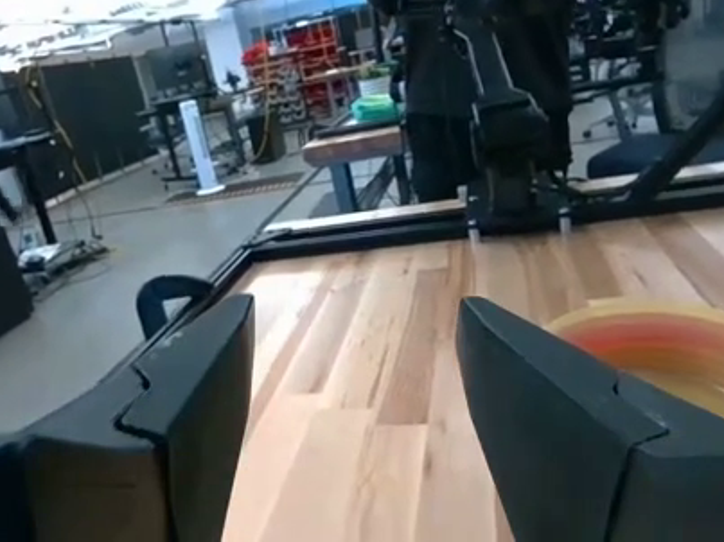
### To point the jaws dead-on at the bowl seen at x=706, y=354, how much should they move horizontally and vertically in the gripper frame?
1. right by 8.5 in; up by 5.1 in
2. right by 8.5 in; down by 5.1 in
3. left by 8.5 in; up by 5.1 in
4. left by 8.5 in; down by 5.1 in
2

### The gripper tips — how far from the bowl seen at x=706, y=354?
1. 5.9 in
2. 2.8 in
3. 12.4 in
3

